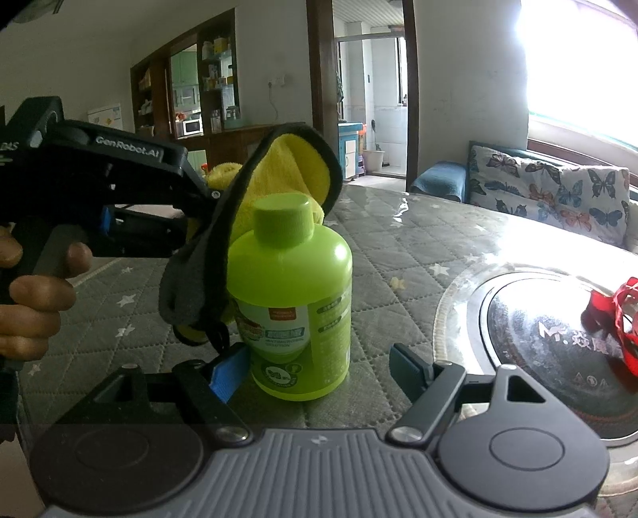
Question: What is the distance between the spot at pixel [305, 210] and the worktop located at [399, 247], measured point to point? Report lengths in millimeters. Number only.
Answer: 271

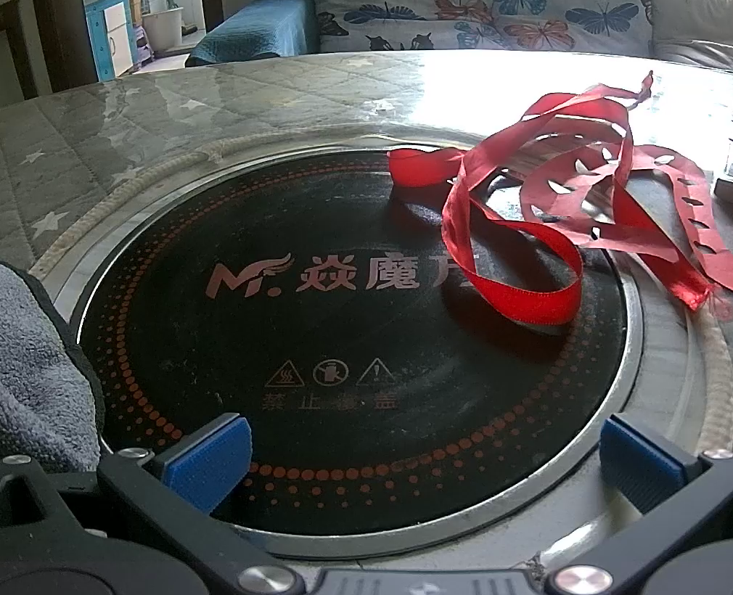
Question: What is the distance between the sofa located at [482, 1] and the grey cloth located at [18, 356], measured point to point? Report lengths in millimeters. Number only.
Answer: 1662

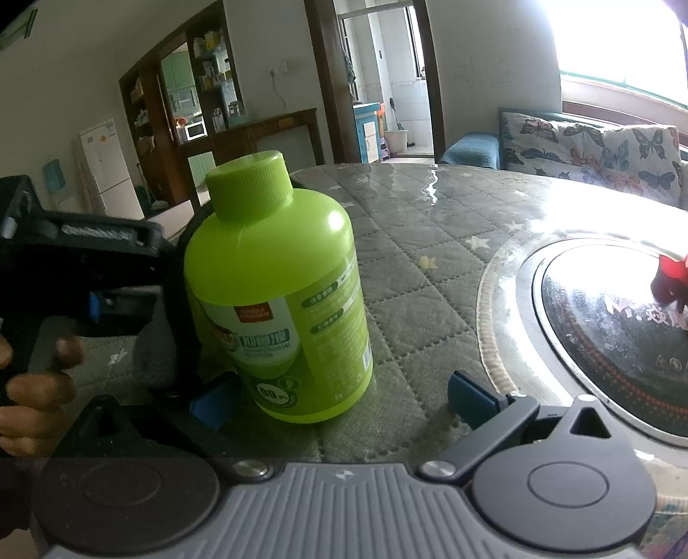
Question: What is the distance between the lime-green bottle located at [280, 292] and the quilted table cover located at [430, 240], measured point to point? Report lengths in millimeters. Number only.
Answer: 233

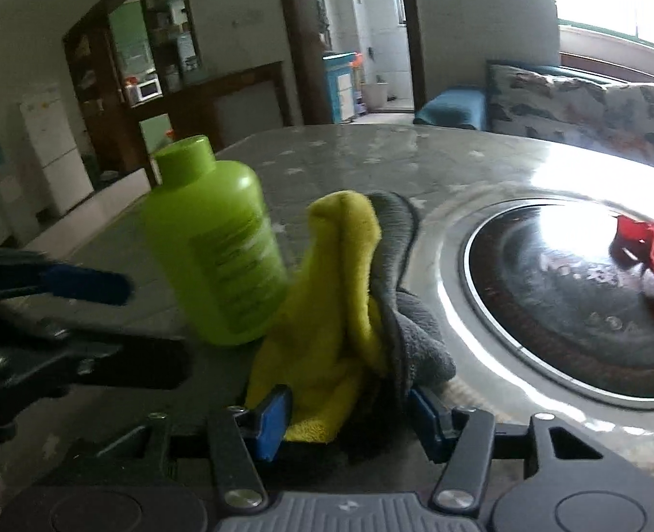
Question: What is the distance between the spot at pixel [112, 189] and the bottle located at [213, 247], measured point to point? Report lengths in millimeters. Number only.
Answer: 4094

